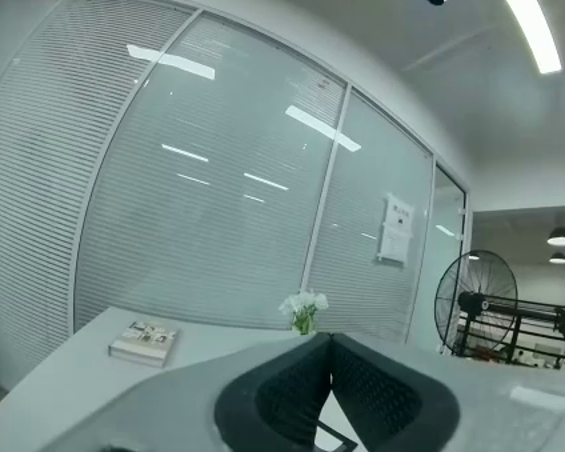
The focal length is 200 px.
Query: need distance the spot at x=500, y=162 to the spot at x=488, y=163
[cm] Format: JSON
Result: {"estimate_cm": 16.9}
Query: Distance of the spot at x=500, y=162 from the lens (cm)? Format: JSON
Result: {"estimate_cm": 158.7}
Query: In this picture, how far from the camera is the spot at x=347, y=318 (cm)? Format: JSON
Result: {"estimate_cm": 113.2}
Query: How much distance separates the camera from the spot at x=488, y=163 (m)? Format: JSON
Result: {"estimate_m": 1.744}
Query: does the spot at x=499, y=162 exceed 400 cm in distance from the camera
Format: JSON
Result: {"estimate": false}
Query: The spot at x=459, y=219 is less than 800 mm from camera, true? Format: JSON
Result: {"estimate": false}
